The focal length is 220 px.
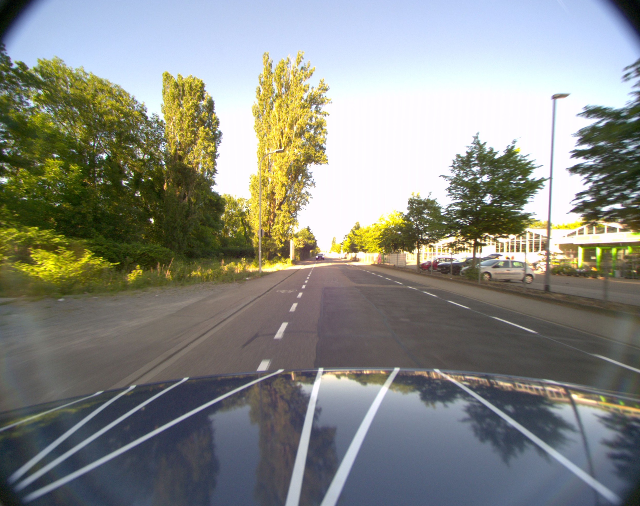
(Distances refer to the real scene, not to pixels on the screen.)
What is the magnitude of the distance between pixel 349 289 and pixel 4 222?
24004mm

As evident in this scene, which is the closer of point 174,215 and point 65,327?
point 65,327

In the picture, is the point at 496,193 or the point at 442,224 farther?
the point at 442,224

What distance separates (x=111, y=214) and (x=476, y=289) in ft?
120

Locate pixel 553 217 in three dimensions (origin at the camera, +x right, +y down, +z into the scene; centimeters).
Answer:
(890, -144, 862)

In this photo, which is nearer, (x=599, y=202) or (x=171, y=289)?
(x=599, y=202)

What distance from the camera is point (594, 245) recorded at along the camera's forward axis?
78.2 ft

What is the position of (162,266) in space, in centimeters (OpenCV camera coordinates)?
(-1735, 118, 2456)

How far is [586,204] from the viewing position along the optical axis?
6649 millimetres

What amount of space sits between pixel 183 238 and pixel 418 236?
105 feet

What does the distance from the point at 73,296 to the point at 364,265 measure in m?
30.1

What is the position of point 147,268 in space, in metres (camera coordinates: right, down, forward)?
(-17.47, 1.33, 22.54)

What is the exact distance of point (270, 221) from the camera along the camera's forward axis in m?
31.2

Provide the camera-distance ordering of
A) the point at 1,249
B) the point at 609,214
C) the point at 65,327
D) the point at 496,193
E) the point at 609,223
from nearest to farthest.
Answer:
1. the point at 65,327
2. the point at 609,223
3. the point at 609,214
4. the point at 496,193
5. the point at 1,249

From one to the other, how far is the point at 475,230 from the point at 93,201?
1287 inches

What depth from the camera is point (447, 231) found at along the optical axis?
40.2 feet

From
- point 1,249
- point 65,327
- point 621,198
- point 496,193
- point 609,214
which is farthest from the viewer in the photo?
point 1,249

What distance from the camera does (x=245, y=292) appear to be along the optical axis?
9.65 m

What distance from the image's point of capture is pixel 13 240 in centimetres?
1318

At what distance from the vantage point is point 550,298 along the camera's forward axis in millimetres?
8330

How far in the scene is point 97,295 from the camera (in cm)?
868

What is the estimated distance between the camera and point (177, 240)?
3101 centimetres

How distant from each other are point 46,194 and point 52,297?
19.1 m
